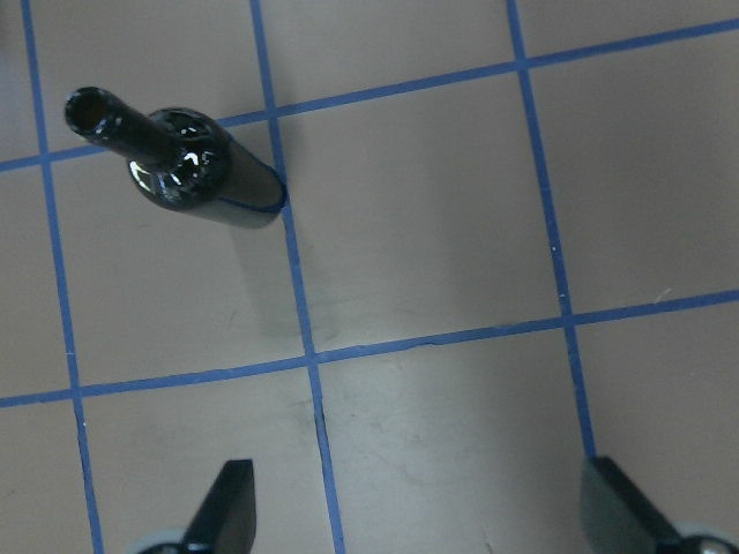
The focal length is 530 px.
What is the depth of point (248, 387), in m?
0.512
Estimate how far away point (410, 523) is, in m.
0.494
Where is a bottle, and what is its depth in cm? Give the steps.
Location: (188, 166)
Edge pixels: (142, 192), (206, 116)
Size in pixels = √((206 - 142)² + (192 - 116)²) = 99 px
Actual size ≈ 6.6 cm
Distance = focal length · actual size / size in pixels = 530 · 6.6 / 99 = 35.3 cm
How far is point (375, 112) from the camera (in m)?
0.505
